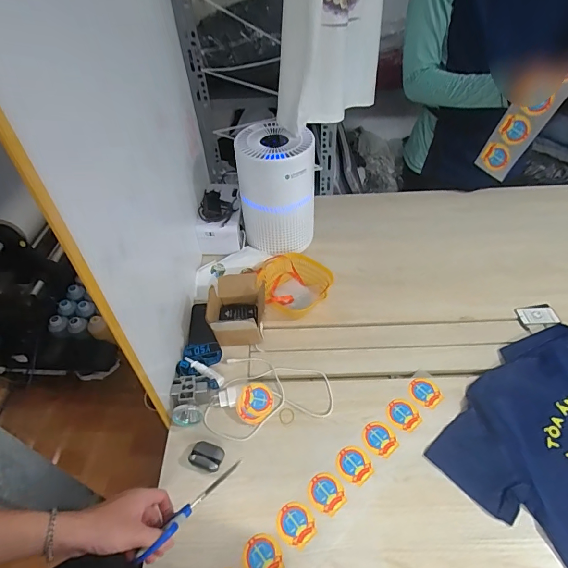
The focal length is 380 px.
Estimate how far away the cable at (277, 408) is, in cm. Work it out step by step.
Opposite edges: (203, 418), (329, 381)
Real size ≈ 27.0 cm
Size in the image = √((329 − 203)² + (418 − 381)²) = 131 px
Distance = focal length × real size ÷ size in the image = 380 × 27.0 ÷ 131 = 78.3 cm
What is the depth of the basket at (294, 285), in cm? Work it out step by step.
Opposite edges: (257, 278), (333, 278)
Real size ≈ 18.9 cm
Size in the image = 333 − 257 = 76 px
Distance = focal length × real size ÷ size in the image = 380 × 18.9 ÷ 76 = 94.5 cm
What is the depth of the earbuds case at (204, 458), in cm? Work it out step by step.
Opposite edges: (191, 450), (221, 462)
Real size ≈ 6.2 cm
Size in the image = √((221 − 191)² + (462 − 450)²) = 32 px
Distance = focal length × real size ÷ size in the image = 380 × 6.2 ÷ 32 = 73.6 cm
